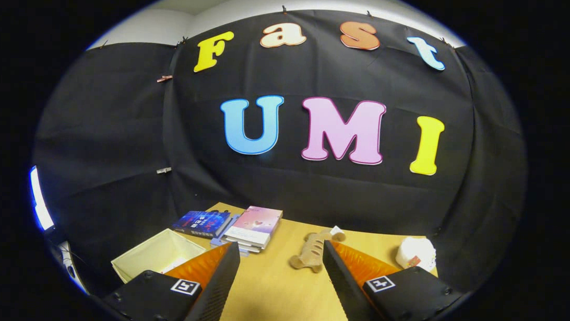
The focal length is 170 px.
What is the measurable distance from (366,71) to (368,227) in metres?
0.819

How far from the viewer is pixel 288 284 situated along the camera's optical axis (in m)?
0.370

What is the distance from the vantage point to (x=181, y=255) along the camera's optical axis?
17.15 inches

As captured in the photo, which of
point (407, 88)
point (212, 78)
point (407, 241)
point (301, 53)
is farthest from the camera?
point (212, 78)

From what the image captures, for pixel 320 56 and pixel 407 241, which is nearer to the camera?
pixel 407 241

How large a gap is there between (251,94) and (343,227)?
0.852m

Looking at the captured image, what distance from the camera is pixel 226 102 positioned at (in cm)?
78.7

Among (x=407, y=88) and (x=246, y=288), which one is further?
(x=407, y=88)

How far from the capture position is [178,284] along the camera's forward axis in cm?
5.5

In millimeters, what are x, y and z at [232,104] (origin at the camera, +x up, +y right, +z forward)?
(324, -258, 780)

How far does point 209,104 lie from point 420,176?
112.1 cm

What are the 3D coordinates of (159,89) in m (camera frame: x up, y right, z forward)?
(0.595, -0.841, 0.838)

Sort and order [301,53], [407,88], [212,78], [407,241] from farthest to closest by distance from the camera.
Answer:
[212,78] > [301,53] > [407,88] > [407,241]

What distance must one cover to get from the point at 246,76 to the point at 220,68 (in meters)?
0.196

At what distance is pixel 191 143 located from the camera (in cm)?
92.4

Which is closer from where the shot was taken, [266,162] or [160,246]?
[160,246]

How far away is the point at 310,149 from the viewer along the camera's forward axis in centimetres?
72.2

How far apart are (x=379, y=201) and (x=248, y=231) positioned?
22.82 inches

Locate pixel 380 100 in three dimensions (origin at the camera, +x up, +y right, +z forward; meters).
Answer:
(0.290, 0.385, 0.582)

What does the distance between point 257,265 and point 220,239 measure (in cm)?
17.5

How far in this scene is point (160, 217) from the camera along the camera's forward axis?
33.25 inches

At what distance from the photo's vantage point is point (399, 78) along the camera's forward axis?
0.522 meters

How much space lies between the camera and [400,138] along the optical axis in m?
0.592
